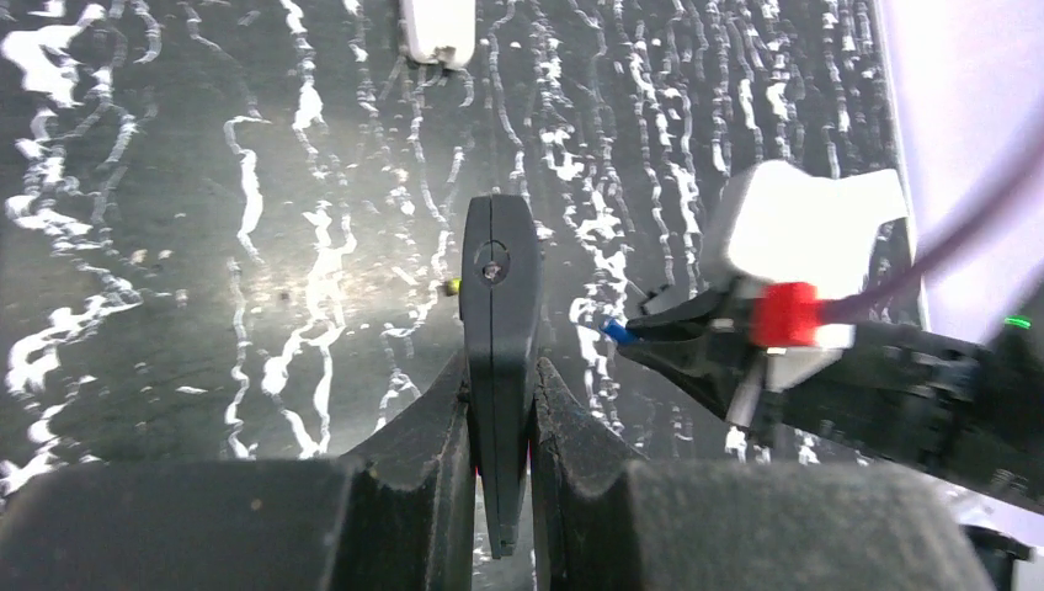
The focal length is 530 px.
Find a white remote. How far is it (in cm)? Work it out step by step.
Position in the image: (432, 48)
Opposite edges: (404, 35), (475, 35)
Apparent span = 475 − 404 = 71 px
Actual span ≈ 4.7 cm
Depth = focal length × actual span ÷ apparent span = 530 × 4.7 ÷ 71 = 35.1 cm
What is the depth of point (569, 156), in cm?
41.6
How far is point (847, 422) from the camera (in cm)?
21.4
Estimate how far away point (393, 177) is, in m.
0.344
